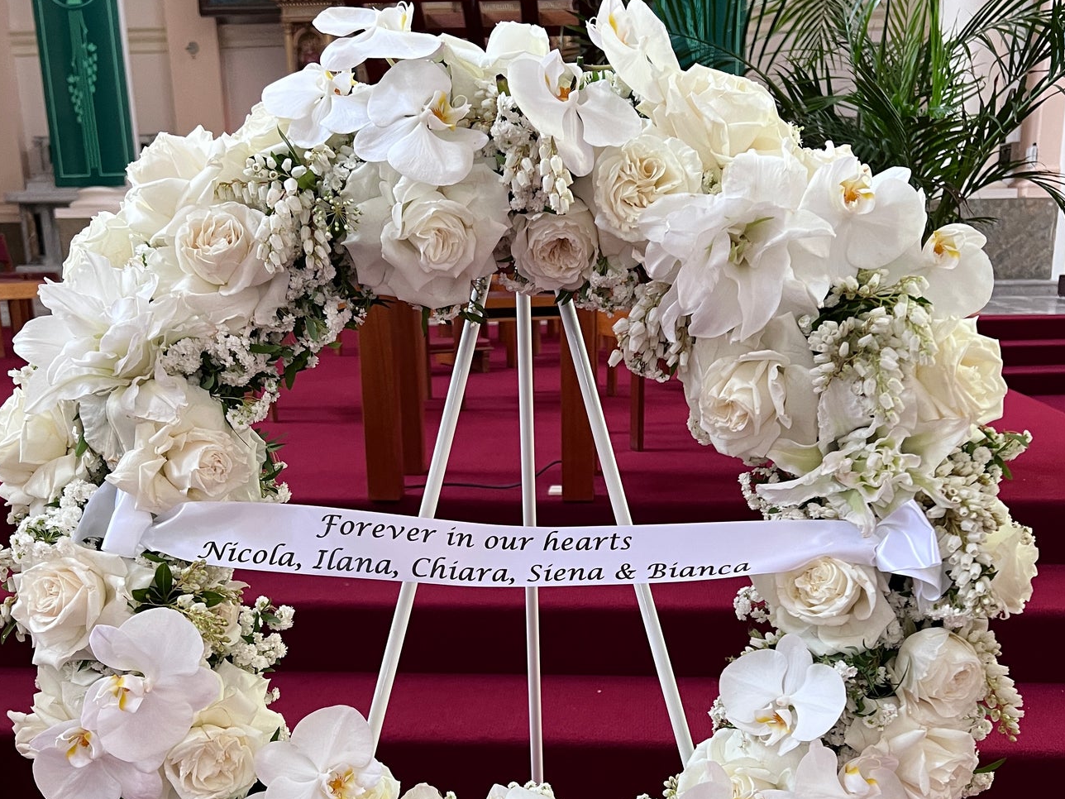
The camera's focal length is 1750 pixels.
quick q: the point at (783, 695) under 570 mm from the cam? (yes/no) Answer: no
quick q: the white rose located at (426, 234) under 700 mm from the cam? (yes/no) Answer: no
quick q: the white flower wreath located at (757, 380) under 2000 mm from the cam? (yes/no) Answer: yes
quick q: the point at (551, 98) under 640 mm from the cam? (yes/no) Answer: no
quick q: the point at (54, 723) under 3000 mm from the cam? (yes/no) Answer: yes
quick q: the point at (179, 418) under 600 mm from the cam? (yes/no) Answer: no
